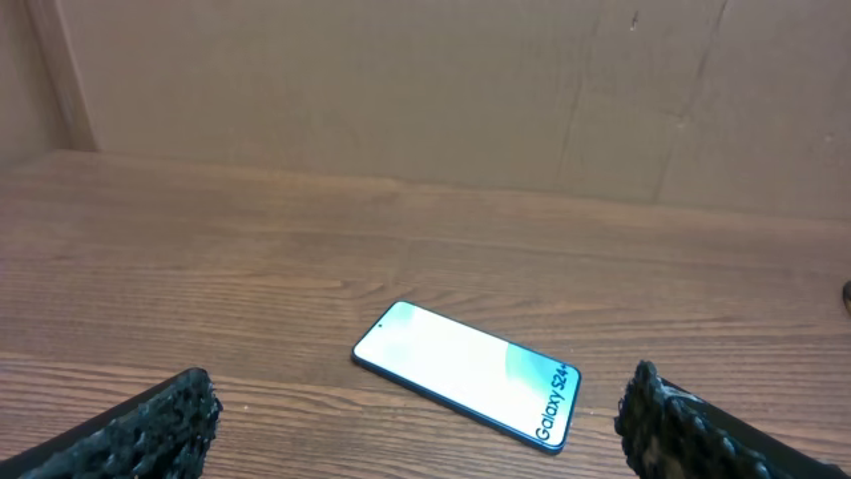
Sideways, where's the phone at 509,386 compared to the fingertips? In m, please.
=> Right 0.058 m
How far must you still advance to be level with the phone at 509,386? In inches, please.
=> ~6.1 in
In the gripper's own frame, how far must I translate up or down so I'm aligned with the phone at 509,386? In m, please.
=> Down 0.152 m
